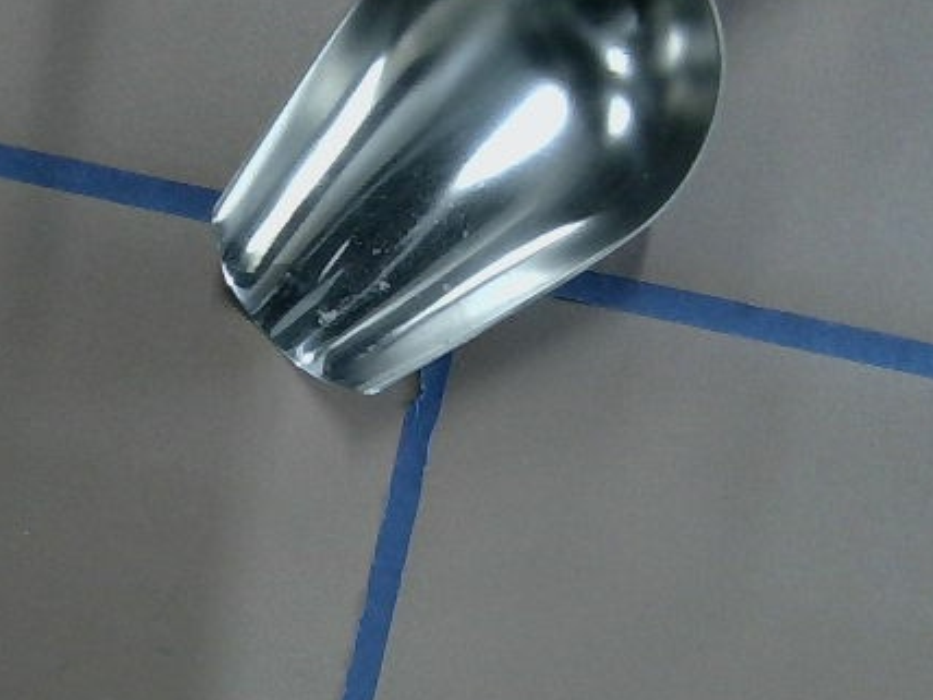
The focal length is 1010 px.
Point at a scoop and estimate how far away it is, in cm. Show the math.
Position in the image: (504, 112)
Opposite edges: (351, 11), (638, 230)
Size in the image = √((638 − 351)² + (230 − 11)²) = 361 px
Physical size ≈ 9.9 cm
Depth = focal length × physical size ÷ size in the image = 1010 × 9.9 ÷ 361 = 27.7 cm
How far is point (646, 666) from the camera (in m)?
0.320
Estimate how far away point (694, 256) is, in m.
0.309
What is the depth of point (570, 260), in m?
0.280
